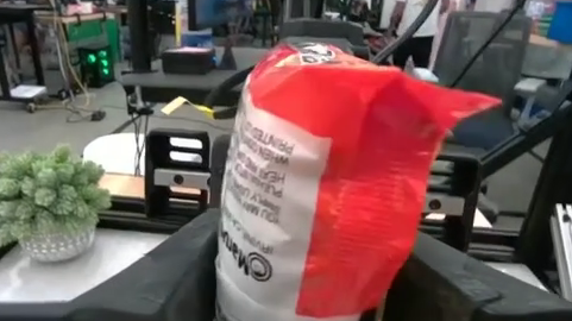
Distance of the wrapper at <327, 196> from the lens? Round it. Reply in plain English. Roughly 7 cm from the viewpoint.
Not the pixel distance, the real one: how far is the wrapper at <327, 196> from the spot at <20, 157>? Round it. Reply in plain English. About 50 cm apart.
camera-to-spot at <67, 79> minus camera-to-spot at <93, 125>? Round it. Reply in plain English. 68 cm.
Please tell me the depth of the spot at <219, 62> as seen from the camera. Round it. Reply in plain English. About 99 cm from the camera.
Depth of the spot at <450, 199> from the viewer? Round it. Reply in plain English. The depth is 21 cm.
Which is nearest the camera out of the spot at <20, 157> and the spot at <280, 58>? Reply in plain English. The spot at <280, 58>, it seems.
